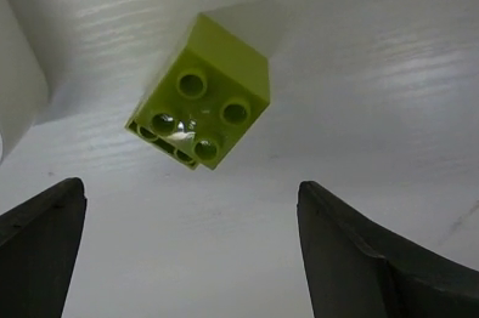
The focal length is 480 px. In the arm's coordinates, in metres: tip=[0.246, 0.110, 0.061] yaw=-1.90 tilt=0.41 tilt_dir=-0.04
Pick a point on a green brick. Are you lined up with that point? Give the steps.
Green brick: at (202, 106)
Going straight down, the gripper lands at: (208, 121)
Error right in the image ≈ 0.002 m
Error up in the image ≈ 0.024 m
Image right, in the arm's axes = (cos(yaw), sin(yaw)) = (cos(-1.90), sin(-1.90)) = (-0.323, -0.946)
Image up, in the arm's axes = (-sin(yaw), cos(yaw)) = (0.946, -0.323)
Move = error right × image right + error up × image up = 0.002 × (-0.323, -0.946) + 0.024 × (0.946, -0.323) = (0.022, -0.010) m
Goal = tip + move = (0.246, 0.110) + (0.022, -0.010) = (0.268, 0.100) m
Length of the move = √(0.022² + (-0.010)²) = 0.024 m
Lined up (within 0.02 m)? 0.024 ≥ 0.02, so no
